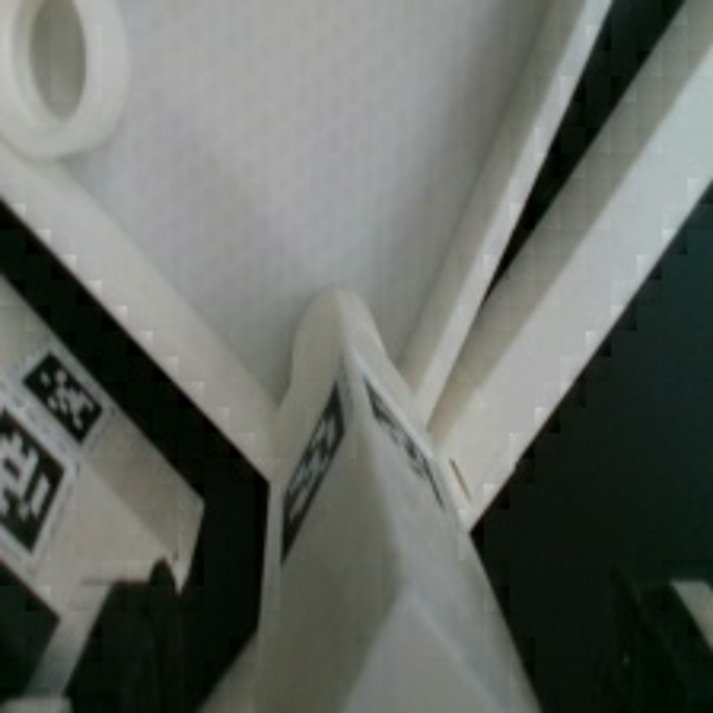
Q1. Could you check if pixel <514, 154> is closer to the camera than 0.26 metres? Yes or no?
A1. Yes

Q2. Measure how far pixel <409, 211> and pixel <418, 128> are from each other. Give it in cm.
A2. ~1.6 centimetres

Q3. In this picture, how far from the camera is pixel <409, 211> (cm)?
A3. The depth is 17.9 centimetres.

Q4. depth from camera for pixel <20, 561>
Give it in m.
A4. Around 0.155 metres.

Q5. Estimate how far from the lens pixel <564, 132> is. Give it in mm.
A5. That's 185 millimetres.

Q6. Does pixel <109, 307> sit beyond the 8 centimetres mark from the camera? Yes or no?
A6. Yes

